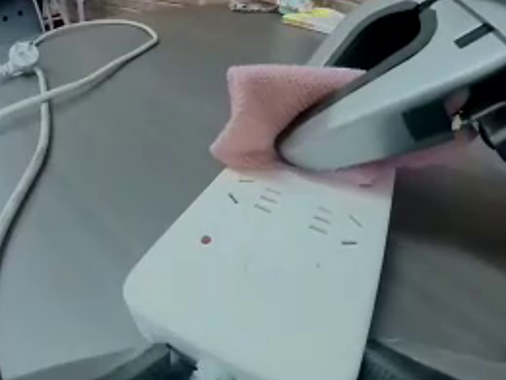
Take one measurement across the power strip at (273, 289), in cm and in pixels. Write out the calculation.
True size ≈ 8.8 cm
Endpoints: (133, 267), (373, 305)
Size in the image = √((373 - 133)² + (305 - 267)²) = 243 px
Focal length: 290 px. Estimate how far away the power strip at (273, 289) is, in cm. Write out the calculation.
Distance = focal length · true size / size in the image = 290 · 8.8 / 243 = 10.5 cm
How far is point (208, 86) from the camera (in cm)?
29.0
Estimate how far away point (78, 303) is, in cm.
11.4
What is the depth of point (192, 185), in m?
0.178
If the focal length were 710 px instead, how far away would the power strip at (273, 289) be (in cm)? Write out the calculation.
Distance = focal length · true size / size in the image = 710 · 8.8 / 243 = 25.7 cm
